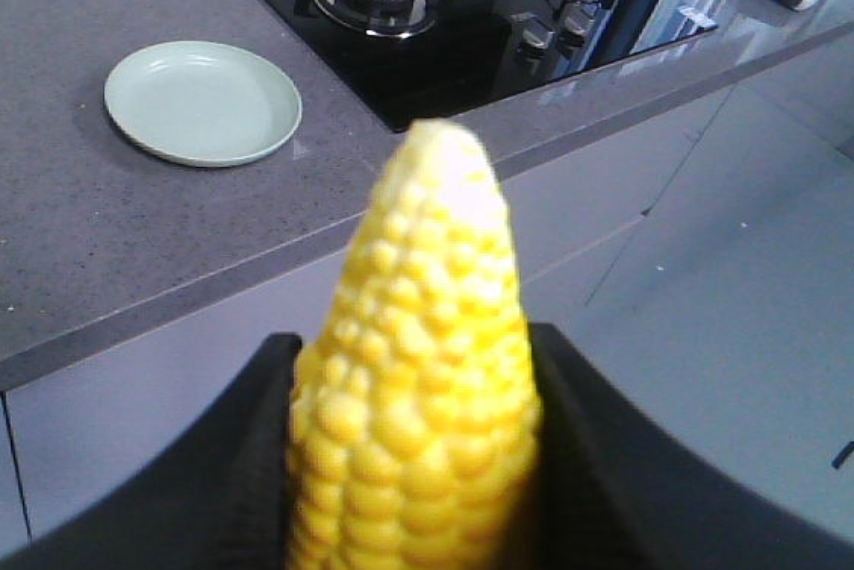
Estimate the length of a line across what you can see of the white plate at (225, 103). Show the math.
True size ≈ 19.5 cm
Edge pixels: (106, 103), (300, 103)
Size in the image = 300 − 106 = 194 px
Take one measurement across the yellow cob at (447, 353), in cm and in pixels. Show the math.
True size ≈ 3.2 cm
Edge pixels: (300, 353), (529, 353)
Size in the image = 529 − 300 = 229 px
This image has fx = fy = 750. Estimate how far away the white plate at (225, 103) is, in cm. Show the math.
Depth = focal length × true size / size in the image = 750 × 19.5 / 194 = 75.4 cm
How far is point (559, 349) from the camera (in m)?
0.108
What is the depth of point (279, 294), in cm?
76.6
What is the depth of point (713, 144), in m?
1.470
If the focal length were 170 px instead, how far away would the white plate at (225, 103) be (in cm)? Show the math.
Depth = focal length × true size / size in the image = 170 × 19.5 / 194 = 17.1 cm
